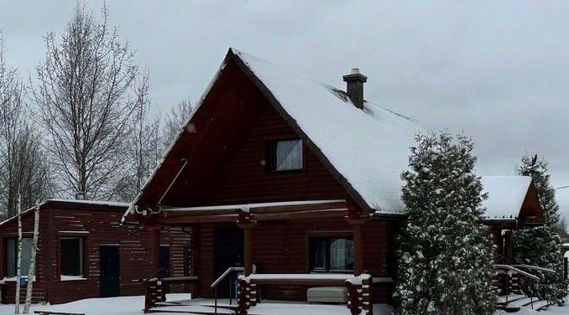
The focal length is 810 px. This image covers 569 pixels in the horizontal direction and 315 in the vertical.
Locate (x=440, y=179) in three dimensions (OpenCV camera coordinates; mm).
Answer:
(3322, 471, 17486)

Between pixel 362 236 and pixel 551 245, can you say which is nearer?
pixel 362 236

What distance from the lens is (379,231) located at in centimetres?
1929

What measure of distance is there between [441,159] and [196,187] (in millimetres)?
6878

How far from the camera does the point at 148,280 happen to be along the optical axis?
20847mm

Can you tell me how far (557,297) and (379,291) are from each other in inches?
261

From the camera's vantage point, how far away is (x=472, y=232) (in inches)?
673

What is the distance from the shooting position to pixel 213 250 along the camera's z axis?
2267cm

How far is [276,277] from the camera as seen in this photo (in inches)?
730

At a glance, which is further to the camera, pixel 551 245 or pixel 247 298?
pixel 551 245

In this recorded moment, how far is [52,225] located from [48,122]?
415 inches

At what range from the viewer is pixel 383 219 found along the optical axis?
18374mm

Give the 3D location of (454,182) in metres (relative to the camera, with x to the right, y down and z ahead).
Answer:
(3.61, 0.52, 17.43)

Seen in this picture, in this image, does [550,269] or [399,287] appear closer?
[399,287]

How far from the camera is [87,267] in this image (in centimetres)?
2635

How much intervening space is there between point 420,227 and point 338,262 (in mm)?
3627

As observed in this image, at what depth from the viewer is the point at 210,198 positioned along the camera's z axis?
21451 millimetres

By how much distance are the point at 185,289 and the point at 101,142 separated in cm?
789

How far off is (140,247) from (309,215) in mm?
11339

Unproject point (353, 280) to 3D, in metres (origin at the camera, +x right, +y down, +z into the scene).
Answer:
(1.48, 2.64, 17.59)

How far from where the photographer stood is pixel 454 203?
17261mm
